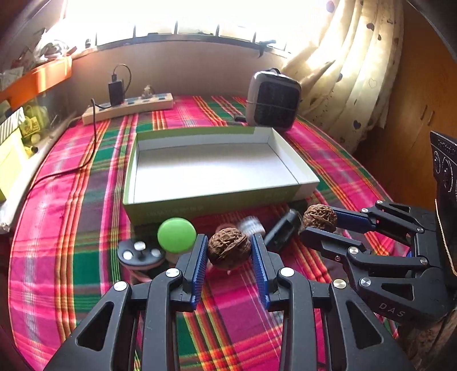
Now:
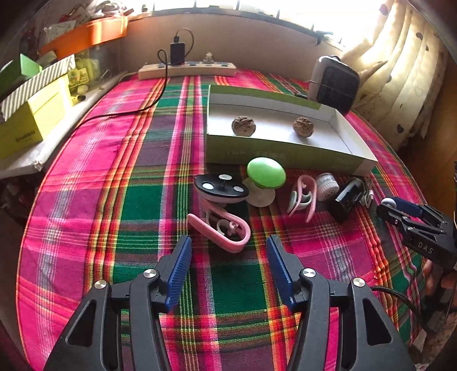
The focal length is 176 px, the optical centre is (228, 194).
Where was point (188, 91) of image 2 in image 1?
[123, 137]
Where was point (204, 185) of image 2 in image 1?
[124, 255]
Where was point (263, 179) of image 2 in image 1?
[171, 245]
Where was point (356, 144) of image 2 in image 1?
[296, 165]
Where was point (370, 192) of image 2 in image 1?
hidden
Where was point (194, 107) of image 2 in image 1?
[125, 158]
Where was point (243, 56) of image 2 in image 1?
[184, 81]
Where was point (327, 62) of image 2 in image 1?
[262, 77]
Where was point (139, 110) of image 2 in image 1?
[78, 167]
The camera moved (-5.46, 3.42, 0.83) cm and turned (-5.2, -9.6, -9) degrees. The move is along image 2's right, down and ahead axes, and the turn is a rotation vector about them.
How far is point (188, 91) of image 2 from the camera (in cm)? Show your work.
Match in image 1: (123, 137)
Lens distortion: too large to triangulate
Depth ~ 29.2 cm
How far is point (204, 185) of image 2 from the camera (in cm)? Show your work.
Match in image 1: (124, 255)
Lens distortion: too large to triangulate
Depth ~ 13.6 cm
